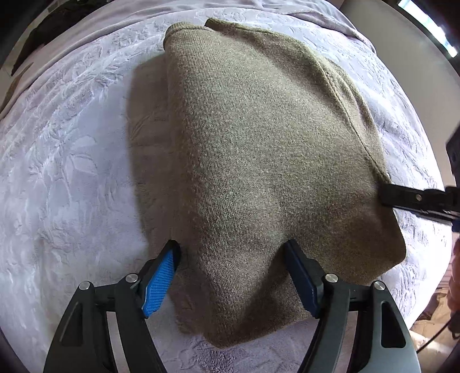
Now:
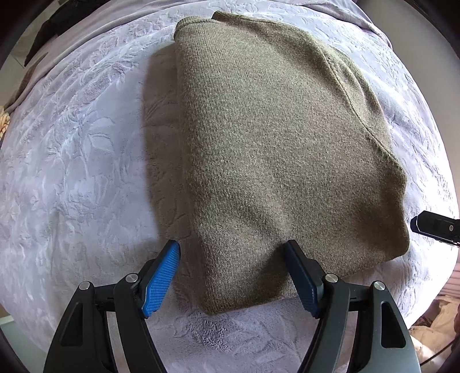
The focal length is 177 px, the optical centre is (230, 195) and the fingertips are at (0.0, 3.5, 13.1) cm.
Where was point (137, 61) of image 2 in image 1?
[122, 73]
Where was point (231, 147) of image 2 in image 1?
[239, 176]
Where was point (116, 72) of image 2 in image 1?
[99, 85]
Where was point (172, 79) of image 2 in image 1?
[159, 93]
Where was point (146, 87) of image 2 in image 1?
[131, 102]
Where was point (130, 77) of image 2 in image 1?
[114, 91]
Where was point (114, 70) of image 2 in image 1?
[97, 83]
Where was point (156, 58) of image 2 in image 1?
[142, 70]
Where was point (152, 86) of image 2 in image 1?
[137, 101]
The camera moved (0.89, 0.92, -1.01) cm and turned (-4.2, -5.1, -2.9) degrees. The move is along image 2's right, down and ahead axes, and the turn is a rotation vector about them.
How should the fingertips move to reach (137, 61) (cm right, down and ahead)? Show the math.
In image 1: (122, 73)
Lens distortion: too large to triangulate
Depth by eye ≈ 14.0 cm
Right of the camera ≈ -10.8 cm
Down from the camera ≈ -15.6 cm
Offset = (right, down, depth) - fingertips = (-10.8, -15.6, 14.0) - (0.0, 3.5, 13.1) = (-10.8, -19.1, 0.9) cm
Between the fingers? no
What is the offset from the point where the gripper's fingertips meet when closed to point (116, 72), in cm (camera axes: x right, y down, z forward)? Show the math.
In image 1: (99, 85)
Lens distortion: too large to triangulate
Depth by eye ≈ 13.9 cm
Right of the camera ≈ -13.7 cm
Down from the camera ≈ -14.8 cm
Offset = (right, down, depth) - fingertips = (-13.7, -14.8, 13.9) - (0.0, 3.5, 13.1) = (-13.7, -18.3, 0.8) cm
Between the fingers? no
